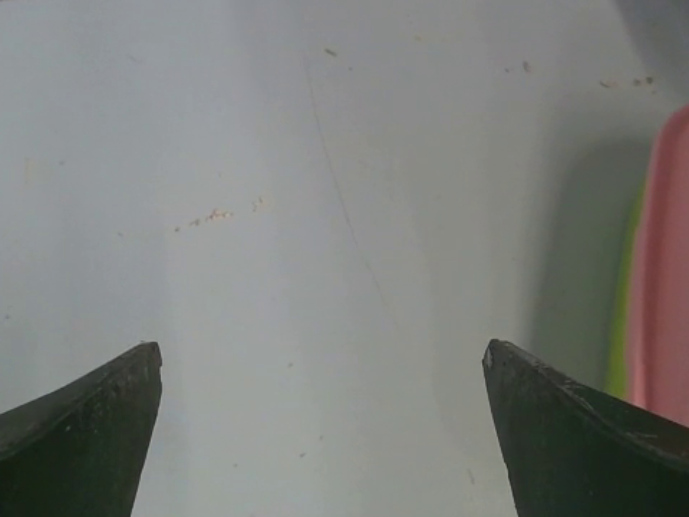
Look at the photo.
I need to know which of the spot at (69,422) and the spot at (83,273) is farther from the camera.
the spot at (83,273)
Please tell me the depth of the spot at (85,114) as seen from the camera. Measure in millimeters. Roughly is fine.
454 mm
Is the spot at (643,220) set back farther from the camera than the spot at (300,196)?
no
